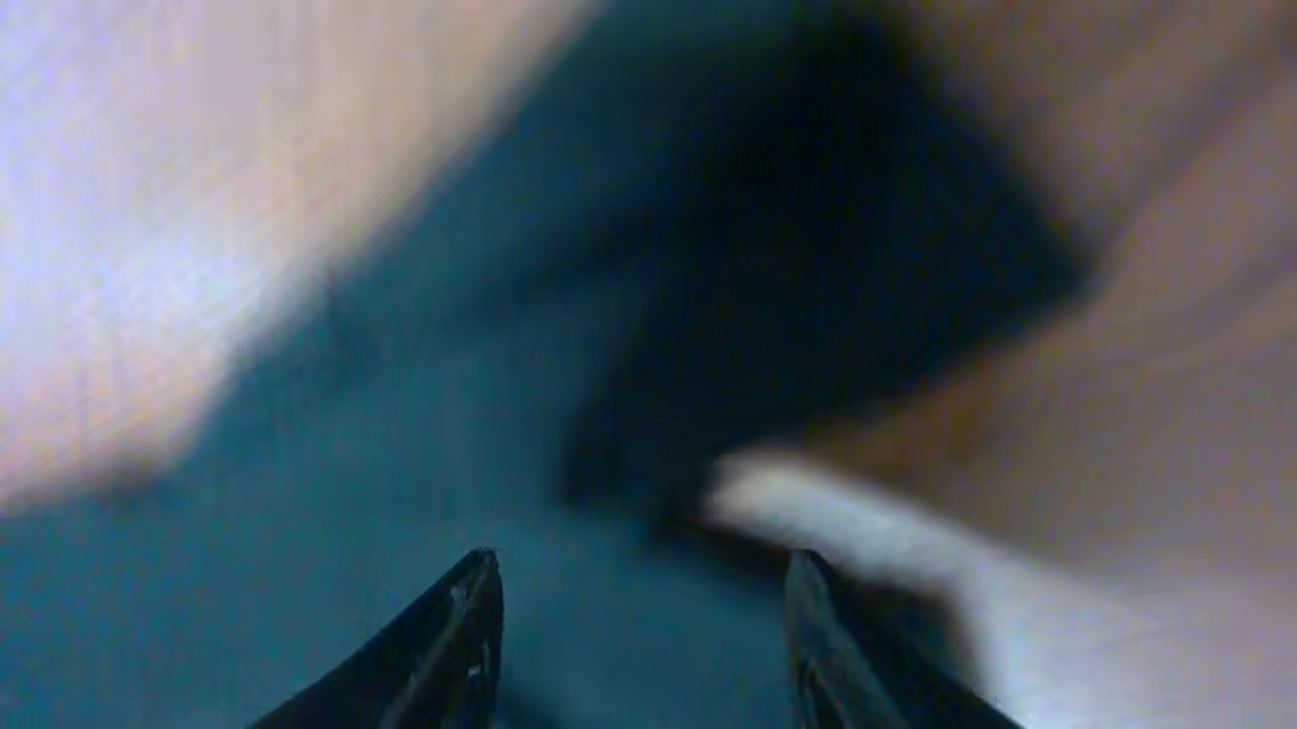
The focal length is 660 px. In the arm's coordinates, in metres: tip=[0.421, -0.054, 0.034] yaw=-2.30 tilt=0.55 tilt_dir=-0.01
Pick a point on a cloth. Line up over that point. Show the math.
Cloth: pixel (736, 239)
Spot straight below the gripper: (721, 526)
Gap right in the picture ≈ 0.003 m
Gap up in the picture ≈ 0.058 m
Picture right, in the arm's axes = (cos(yaw), sin(yaw)) = (cos(-2.30), sin(-2.30)) = (-0.666, -0.746)
Picture up, in the arm's axes = (-sin(yaw), cos(yaw)) = (0.746, -0.666)
Move = gap right · picture right + gap up · picture up = 0.003 · (-0.666, -0.746) + 0.058 · (0.746, -0.666) = (0.041, -0.041) m
Goal = tip + move = (0.421, -0.054) + (0.041, -0.041) = (0.462, -0.095) m
Length of the move = √(0.041² + (-0.041)²) = 0.058 m
Lined up before the move (within 0.02 m)? 0.058 ≥ 0.02, so no
